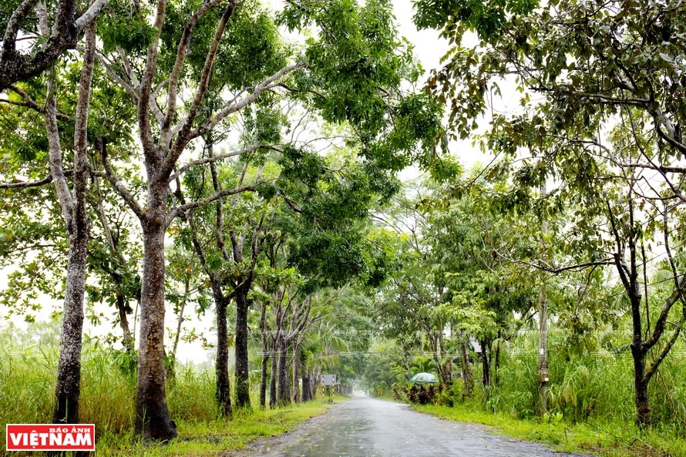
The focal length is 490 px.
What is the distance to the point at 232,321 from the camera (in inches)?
1209

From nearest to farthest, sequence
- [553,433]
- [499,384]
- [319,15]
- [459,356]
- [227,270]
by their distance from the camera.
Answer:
[319,15] < [553,433] < [227,270] < [499,384] < [459,356]

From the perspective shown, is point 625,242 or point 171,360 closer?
point 625,242

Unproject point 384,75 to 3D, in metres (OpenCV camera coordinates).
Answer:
(0.64, -2.37, 7.57)

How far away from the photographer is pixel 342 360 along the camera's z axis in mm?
52969

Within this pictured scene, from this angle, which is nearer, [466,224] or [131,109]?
[131,109]

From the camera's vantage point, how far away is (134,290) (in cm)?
1111

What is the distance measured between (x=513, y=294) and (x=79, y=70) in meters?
14.6

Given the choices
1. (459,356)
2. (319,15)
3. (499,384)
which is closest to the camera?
(319,15)

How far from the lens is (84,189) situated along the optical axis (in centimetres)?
705

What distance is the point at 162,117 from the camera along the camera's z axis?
10.2 meters

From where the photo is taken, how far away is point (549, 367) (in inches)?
548

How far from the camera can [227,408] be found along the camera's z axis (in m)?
12.5

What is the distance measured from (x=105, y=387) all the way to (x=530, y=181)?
792 cm

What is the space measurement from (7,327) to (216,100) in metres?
8.39

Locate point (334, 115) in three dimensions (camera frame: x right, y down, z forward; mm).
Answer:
(-135, -1884, 8180)

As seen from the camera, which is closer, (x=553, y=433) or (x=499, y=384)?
(x=553, y=433)

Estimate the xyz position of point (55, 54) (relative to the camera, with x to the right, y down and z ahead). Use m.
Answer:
(-2.62, -1.59, 4.46)

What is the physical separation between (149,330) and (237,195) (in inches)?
307

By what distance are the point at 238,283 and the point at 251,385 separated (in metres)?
11.3

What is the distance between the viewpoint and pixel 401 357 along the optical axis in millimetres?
43969

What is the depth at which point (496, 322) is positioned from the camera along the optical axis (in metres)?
18.2

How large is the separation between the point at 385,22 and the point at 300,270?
958 centimetres
